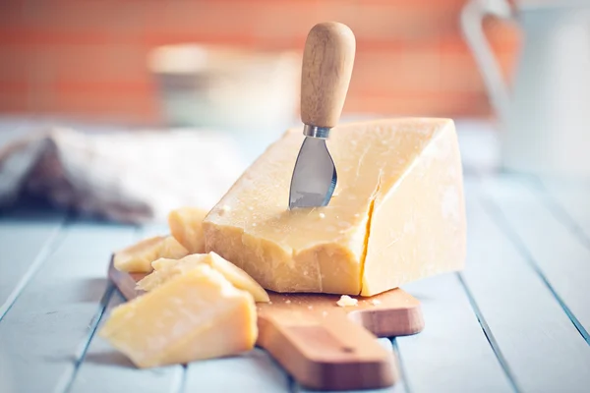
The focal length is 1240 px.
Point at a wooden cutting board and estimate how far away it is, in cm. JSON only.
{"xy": [326, 333], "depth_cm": 68.5}
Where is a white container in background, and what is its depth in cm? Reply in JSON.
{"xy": [227, 87], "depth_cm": 128.8}
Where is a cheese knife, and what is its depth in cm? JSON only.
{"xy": [321, 110], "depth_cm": 74.7}
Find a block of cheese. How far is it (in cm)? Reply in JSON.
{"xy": [358, 218], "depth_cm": 74.6}
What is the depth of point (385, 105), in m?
1.597
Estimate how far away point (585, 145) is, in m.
1.117
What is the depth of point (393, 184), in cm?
76.3
